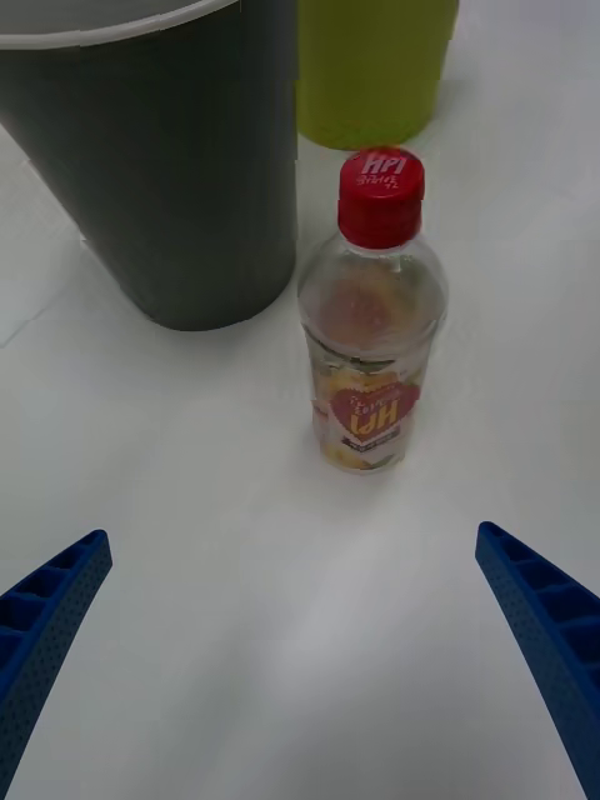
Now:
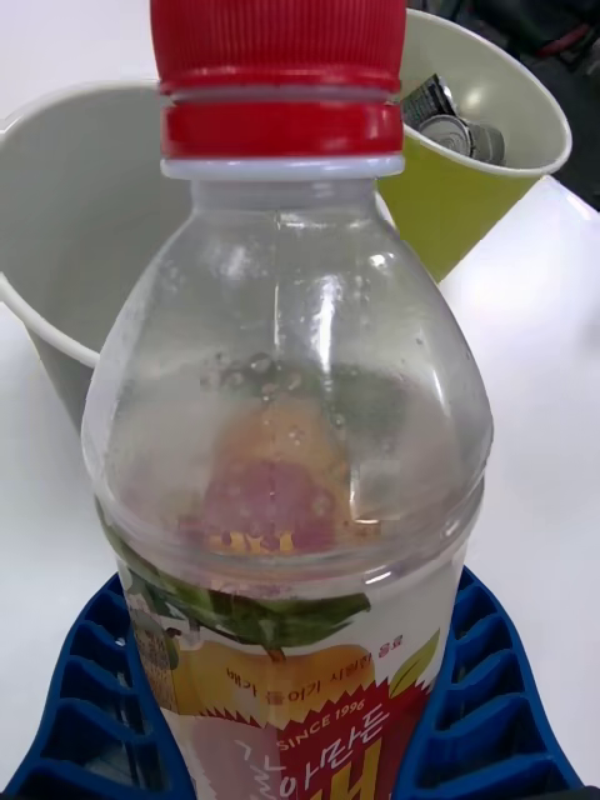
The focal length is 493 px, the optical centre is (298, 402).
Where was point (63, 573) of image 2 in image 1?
[129, 398]
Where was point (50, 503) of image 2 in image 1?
[110, 349]
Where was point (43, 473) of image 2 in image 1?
[99, 329]
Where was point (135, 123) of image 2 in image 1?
out of view
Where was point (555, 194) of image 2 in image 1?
out of view
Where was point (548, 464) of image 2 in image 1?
out of view
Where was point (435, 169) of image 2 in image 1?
out of view
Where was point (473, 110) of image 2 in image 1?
out of view
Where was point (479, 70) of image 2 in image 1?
out of view
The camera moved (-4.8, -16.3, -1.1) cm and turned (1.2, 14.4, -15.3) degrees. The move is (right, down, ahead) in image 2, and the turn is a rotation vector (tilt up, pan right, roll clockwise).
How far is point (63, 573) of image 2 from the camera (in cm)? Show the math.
Same point in image 1: (129, 398)
Lens distortion: small
Corrected for the turn = (129, 398) rotated by (-1.2, -14.4, 15.3) degrees = (-17, 340)
Disparity in y = 340 − 573 = -233 px
Pixels from centre = 340 − 402 = -62 px
Depth = (focal length × move down − pixels from centre × move ahead) / disparity = (493 × (-16.3) − (-62) × (-1.1)) / (-233) = (-8035.9 − 68.2) / (-233) = -8104.1 / (-233) = 34.8 cm
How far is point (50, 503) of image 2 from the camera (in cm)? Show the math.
Same point in image 1: (110, 349)
Lens distortion: small
Corrected for the turn = (110, 349) rotated by (-1.2, -14.4, 15.3) degrees = (-24, 281)
Disparity in y = 281 − 503 = -222 px
Pixels from centre = 281 − 402 = -121 px
Depth = (focal length × move down − pixels from centre × move ahead) / disparity = (493 × (-16.3) − (-121) × (-1.1)) / (-222) = (-8035.9 − 133.1) / (-222) = -8169 / (-222) = 36.8 cm
